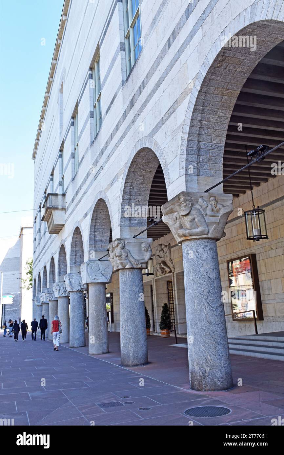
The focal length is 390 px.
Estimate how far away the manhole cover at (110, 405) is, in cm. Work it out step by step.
Edges: (99, 406), (122, 403)
Real size ≈ 34.3 cm
Apparent size = sqrt((122 - 99)^2 + (406 - 403)^2) = 23 px
Distance from the camera = focal length * real size / apparent size = 390 * 34.3 / 23 = 581.6 cm
